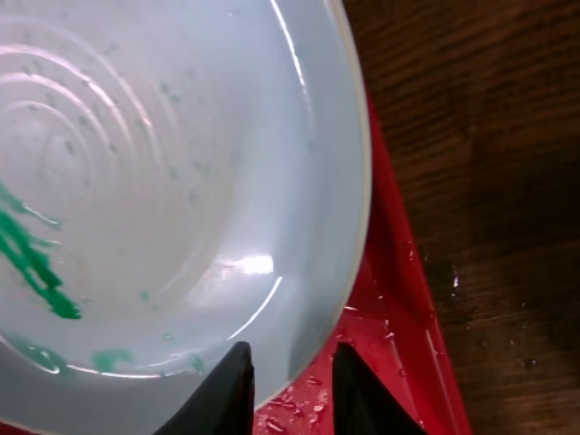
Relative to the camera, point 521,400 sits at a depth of 0.12 m.
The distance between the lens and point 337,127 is 0.10 m.
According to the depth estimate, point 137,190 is 0.12 m from the camera.
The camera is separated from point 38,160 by 0.12 m.
